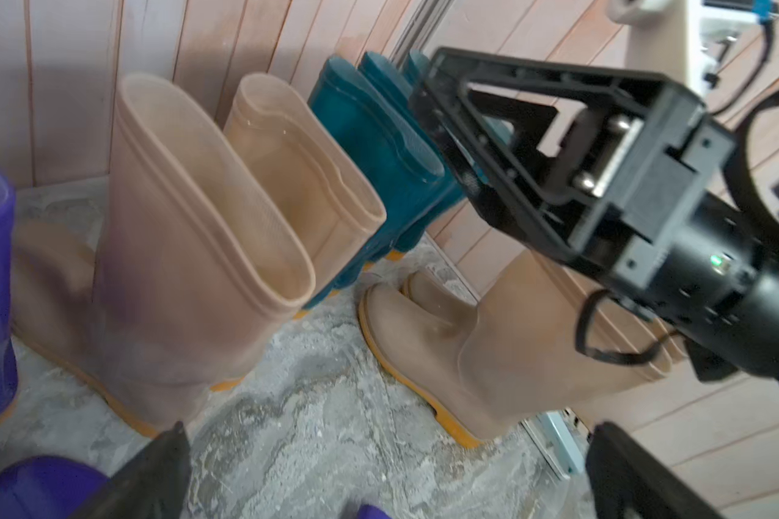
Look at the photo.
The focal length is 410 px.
Input: Find the depth of the beige rain boot seen at (160, 321). Answer in millimetres. Digits only.
Output: 267
